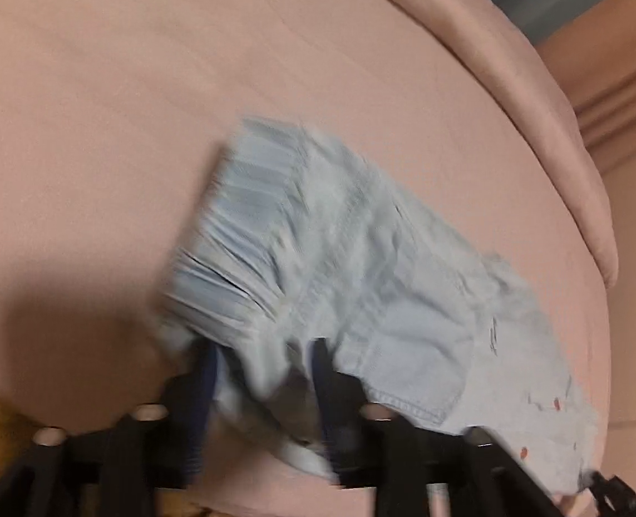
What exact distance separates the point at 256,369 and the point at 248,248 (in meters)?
0.051

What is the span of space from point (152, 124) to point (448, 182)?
0.954 feet

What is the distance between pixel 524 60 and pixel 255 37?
0.878 m

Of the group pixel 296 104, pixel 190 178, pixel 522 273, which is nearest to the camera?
pixel 190 178

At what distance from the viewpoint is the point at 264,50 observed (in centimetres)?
24.5

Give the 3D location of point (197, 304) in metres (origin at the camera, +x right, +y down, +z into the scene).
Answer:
(-0.046, 0.018, 0.125)

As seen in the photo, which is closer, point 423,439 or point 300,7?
point 423,439

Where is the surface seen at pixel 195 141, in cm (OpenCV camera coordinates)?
(-7.3, -7.2, 18.7)

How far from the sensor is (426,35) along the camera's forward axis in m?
0.490

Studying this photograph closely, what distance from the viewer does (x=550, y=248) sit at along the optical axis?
20.07 inches

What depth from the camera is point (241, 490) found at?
148 millimetres

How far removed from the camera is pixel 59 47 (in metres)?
0.145

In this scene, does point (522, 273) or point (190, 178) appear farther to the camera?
point (522, 273)

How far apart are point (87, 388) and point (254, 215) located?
0.115 meters

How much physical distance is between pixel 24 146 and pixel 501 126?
0.685 m

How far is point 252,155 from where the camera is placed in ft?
0.540

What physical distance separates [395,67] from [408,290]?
300 millimetres

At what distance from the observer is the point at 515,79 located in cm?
52.3

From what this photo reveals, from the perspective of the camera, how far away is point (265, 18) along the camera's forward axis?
0.861 ft

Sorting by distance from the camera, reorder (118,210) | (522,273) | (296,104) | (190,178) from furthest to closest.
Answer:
(522,273), (296,104), (190,178), (118,210)

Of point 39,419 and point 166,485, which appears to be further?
point 39,419

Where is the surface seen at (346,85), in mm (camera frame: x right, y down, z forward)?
(32, -162, 291)

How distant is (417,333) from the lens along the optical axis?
0.213 m
